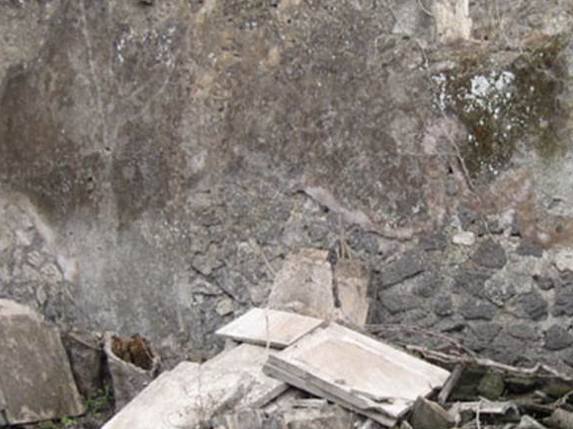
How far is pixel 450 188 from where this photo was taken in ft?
15.0

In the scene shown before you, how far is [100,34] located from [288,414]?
274 centimetres

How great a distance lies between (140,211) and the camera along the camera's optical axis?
559 cm

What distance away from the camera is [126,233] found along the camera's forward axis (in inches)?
222

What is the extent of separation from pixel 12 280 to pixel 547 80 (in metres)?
3.57

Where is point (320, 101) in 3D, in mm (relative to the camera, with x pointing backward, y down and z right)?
(-4953, -579, 175)

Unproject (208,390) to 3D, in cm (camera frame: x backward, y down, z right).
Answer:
(-432, 78, -34)

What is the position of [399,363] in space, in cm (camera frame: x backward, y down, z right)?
(-432, 67, 51)

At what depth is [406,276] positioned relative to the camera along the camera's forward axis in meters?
4.72

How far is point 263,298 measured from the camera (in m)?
5.15

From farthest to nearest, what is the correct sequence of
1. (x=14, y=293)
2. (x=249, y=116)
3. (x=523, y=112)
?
(x=14, y=293), (x=249, y=116), (x=523, y=112)

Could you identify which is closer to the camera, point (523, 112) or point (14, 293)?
point (523, 112)

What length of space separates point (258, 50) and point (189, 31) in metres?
0.47

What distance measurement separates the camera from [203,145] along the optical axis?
5360 mm

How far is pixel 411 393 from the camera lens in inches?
161

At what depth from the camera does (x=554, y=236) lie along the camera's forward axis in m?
4.30

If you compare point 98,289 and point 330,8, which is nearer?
point 330,8

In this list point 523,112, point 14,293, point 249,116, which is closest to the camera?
point 523,112

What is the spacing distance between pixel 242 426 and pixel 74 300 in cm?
215

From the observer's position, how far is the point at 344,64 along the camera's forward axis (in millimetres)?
4874

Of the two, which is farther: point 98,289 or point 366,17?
point 98,289

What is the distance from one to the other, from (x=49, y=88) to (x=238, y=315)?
1869 mm

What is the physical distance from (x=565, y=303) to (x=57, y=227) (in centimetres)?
312
